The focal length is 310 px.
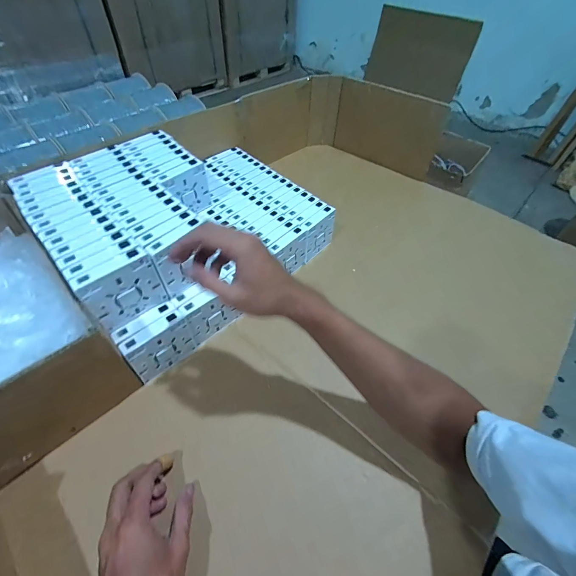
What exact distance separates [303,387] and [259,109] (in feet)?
2.19

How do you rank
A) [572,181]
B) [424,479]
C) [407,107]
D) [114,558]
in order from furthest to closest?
[572,181] > [407,107] > [424,479] > [114,558]

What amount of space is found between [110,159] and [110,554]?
0.53m

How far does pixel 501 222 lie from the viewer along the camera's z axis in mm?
720

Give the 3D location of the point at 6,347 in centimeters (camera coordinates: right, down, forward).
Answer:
(-35.0, 7.4, 38.1)

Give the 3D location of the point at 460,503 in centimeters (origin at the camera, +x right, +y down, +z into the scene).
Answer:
(20.1, 25.2, 35.8)

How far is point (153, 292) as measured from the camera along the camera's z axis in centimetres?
41.3

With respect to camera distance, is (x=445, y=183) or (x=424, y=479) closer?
(x=424, y=479)

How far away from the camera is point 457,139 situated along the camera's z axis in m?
1.44

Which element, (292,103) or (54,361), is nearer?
(54,361)

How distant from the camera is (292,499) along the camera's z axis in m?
0.36

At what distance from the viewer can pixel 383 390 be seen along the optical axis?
1.062 ft

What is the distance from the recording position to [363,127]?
0.88 meters

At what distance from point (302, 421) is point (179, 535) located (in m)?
0.18

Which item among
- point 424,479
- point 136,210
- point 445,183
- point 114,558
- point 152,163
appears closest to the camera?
point 114,558

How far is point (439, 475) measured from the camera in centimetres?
37.3

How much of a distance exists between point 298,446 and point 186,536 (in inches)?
6.02

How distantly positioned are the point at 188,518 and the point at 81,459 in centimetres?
16.5

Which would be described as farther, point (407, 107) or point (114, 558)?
point (407, 107)

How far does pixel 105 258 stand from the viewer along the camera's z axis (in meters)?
0.36

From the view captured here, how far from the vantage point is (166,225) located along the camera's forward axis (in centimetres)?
40.9

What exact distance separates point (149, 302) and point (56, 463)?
0.719 ft

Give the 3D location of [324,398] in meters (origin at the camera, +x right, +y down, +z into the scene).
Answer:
(0.053, 0.158, 0.439)
